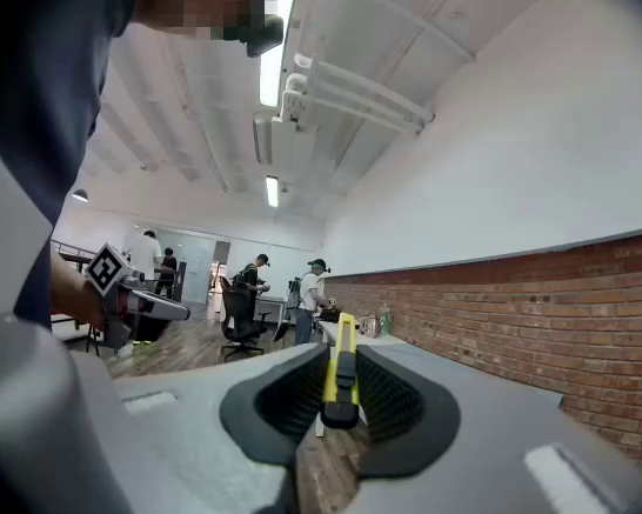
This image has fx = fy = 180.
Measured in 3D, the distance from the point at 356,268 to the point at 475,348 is 1.7 m.
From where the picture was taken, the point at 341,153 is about 2.4 m away.
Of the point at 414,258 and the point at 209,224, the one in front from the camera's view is the point at 414,258.
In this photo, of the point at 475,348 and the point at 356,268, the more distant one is the point at 356,268.
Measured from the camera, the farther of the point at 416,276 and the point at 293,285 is the point at 293,285.
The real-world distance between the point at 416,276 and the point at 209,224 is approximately 4.8 m.
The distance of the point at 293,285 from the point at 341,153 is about 2.0 m.
